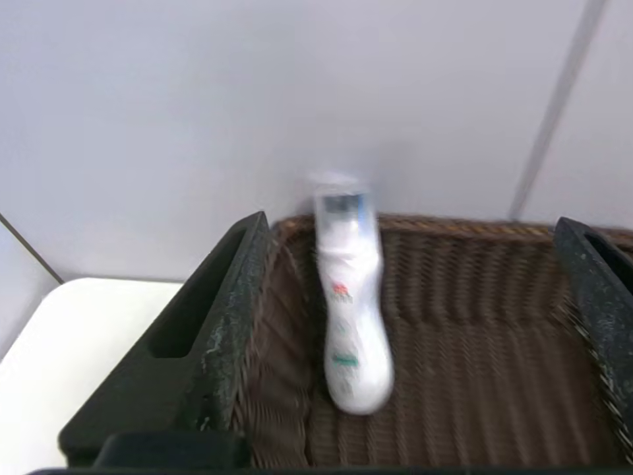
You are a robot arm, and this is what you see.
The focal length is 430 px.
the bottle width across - 4 centimeters
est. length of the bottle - 17 centimeters
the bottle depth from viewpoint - 29 centimeters
